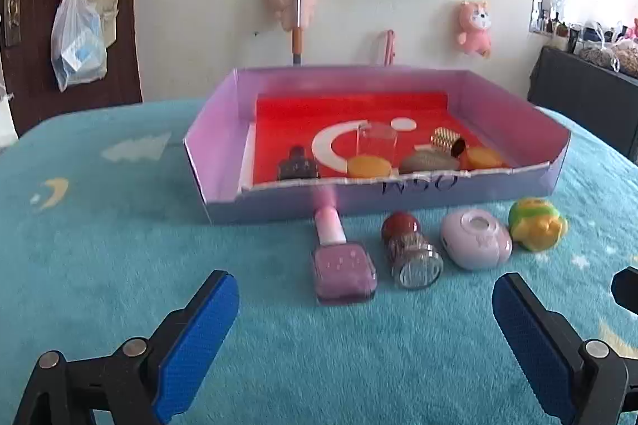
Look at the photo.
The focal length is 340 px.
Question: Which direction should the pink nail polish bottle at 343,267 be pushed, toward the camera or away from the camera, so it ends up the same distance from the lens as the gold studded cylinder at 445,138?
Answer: Away from the camera.

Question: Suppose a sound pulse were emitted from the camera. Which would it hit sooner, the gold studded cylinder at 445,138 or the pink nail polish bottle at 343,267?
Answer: The pink nail polish bottle.

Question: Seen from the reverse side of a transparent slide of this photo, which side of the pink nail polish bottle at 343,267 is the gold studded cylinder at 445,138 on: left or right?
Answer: Left.

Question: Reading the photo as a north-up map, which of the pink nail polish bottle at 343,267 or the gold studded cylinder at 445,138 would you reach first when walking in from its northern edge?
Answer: The gold studded cylinder.

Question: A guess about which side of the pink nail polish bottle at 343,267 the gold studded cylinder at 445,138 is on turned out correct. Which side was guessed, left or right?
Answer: Right.

